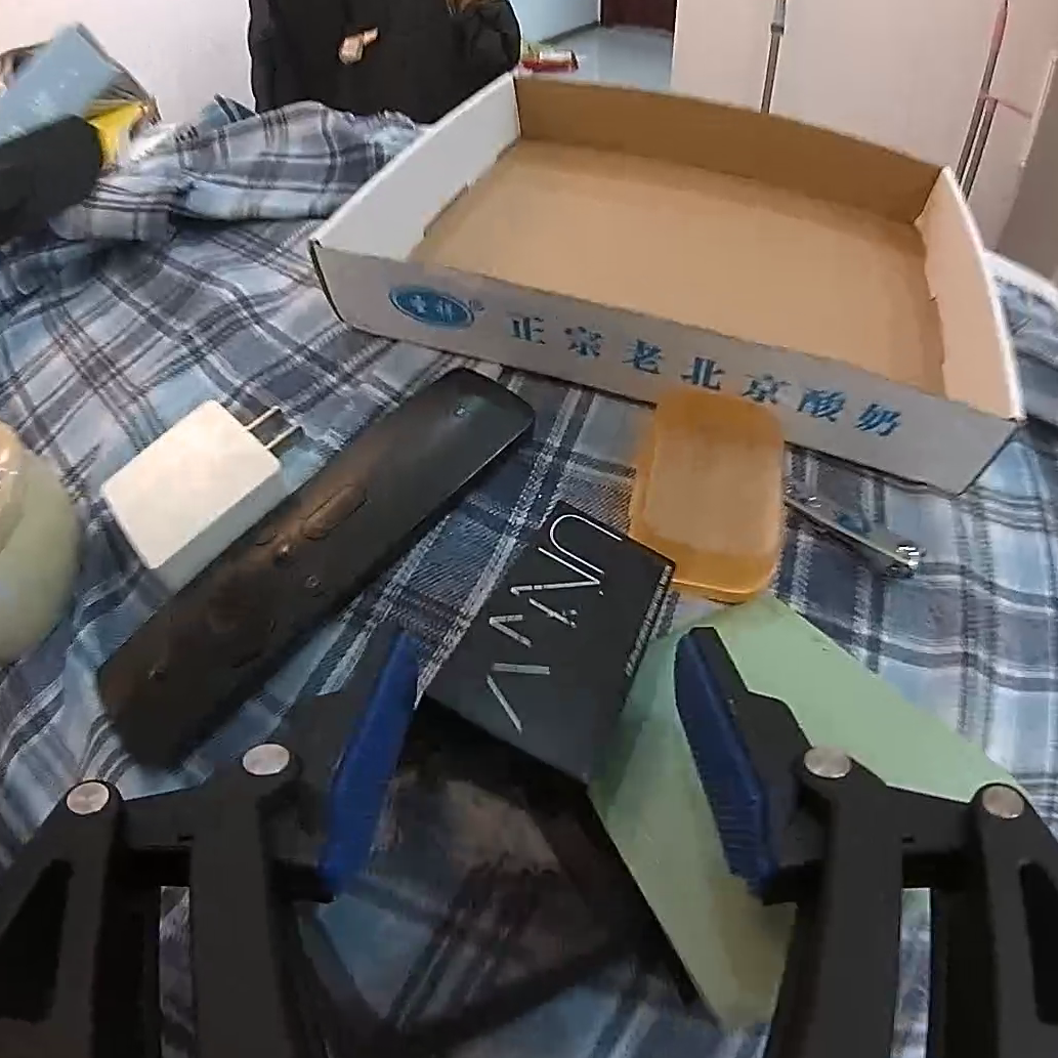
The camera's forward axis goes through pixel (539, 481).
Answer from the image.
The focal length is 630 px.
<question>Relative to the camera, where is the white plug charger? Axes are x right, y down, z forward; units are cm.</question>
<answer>-9.5, 0.5, 15.8</answer>
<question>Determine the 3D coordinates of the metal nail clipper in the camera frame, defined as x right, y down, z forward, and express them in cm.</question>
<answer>9.5, 1.7, 16.9</answer>
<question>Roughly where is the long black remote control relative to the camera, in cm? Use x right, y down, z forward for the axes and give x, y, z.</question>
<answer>-5.8, 2.5, 15.4</answer>
